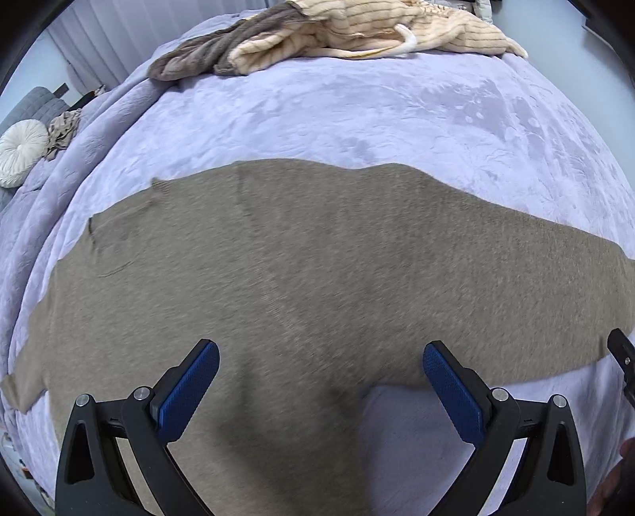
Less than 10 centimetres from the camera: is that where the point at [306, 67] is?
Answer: No.
